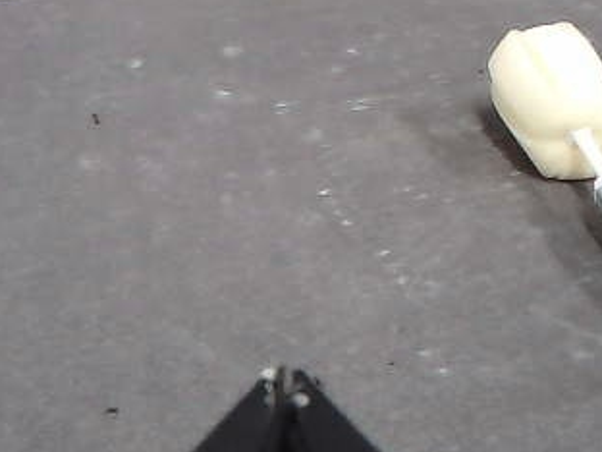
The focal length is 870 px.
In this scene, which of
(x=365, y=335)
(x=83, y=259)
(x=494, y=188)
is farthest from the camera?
(x=494, y=188)

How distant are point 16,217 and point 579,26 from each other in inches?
15.91

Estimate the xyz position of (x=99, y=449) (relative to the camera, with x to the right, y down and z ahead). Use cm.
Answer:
(-6.7, 7.4, 28.9)

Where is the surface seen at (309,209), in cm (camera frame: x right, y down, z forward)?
(0.4, -0.8, 41.5)

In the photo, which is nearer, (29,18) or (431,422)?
(431,422)

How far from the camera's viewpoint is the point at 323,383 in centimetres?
31.2

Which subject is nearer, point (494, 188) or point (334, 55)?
point (494, 188)

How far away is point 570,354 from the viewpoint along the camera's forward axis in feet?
1.050

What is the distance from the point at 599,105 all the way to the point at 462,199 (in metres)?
0.076

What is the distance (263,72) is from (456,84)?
122 millimetres

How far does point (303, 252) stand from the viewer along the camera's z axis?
38.4 cm

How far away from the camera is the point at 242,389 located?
0.311m

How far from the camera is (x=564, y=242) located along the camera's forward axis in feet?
1.256

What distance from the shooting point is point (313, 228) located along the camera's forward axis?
40.0 cm

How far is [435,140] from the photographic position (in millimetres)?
473

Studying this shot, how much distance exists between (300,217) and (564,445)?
6.63 inches

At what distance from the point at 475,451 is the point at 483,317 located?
0.070 metres

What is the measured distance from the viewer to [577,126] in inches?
16.13

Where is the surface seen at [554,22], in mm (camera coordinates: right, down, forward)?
(178, -143, 620)

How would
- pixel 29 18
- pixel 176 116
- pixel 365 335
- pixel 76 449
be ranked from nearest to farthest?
pixel 76 449
pixel 365 335
pixel 176 116
pixel 29 18

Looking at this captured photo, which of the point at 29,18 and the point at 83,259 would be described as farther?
the point at 29,18

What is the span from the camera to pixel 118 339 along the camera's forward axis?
33.7 cm

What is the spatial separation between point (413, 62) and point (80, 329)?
0.311m
